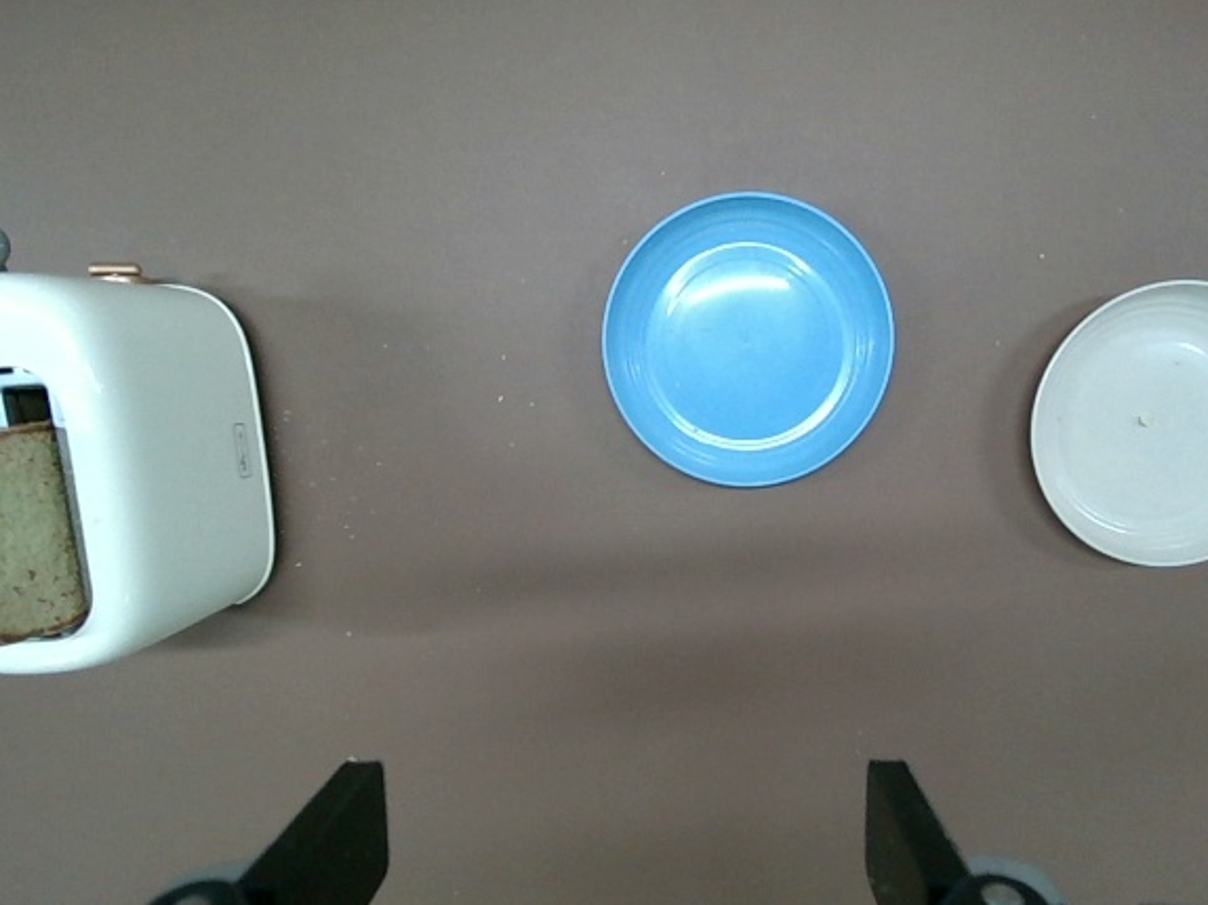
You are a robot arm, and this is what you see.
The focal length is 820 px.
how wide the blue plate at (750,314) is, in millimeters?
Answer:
Just about 197 millimeters.
